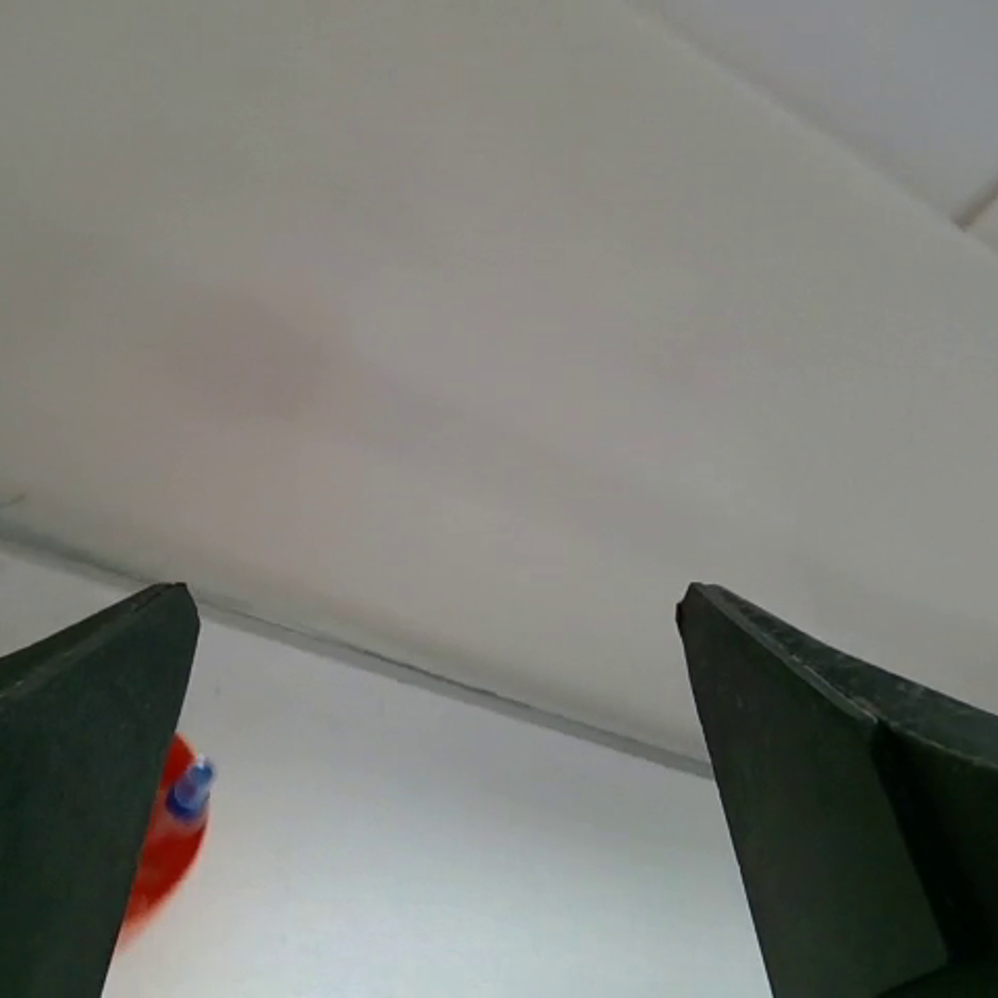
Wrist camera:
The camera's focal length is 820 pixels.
How far forward, along the gripper's axis, is the blue cap from the tips of the jaws?

I'd say 9.2cm.

Tell me the sideways distance I'd have to cover to line up with the blue cap.

Roughly 16.4cm to the left for the blue cap.

